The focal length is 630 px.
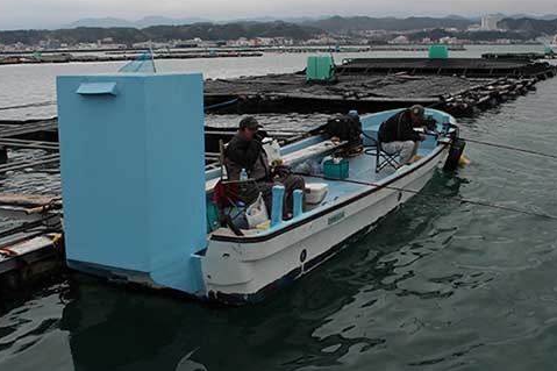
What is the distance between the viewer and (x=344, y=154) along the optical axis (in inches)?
547

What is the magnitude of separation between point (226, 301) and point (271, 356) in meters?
0.95

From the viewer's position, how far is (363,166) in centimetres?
1334

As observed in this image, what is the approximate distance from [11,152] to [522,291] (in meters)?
17.7

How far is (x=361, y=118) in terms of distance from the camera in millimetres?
16290

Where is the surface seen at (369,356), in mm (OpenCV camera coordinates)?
(967, 1819, 6701)

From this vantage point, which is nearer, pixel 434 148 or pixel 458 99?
pixel 434 148

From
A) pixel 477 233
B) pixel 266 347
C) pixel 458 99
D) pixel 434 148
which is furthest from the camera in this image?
pixel 458 99

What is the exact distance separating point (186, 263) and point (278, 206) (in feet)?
4.49

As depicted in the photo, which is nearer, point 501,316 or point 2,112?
point 501,316

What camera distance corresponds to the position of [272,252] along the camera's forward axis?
7.36 meters

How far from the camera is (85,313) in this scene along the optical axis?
771 centimetres

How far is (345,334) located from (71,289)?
368 cm

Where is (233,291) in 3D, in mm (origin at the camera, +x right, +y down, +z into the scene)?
(-518, 1213, 7250)

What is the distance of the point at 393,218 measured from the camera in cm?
1129

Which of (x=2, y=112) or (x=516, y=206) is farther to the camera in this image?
(x=2, y=112)

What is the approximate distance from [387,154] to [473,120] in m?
14.9

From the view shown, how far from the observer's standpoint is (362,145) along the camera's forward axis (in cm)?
1434

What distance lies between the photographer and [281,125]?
26417 millimetres

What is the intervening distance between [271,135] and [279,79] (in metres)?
26.5

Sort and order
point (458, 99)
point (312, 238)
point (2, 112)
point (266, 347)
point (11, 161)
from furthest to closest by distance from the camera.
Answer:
point (2, 112) > point (458, 99) > point (11, 161) > point (312, 238) > point (266, 347)

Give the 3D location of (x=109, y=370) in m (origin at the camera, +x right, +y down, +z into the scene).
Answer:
(-1.70, 1.86, 6.43)

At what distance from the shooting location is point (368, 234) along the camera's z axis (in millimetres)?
10305
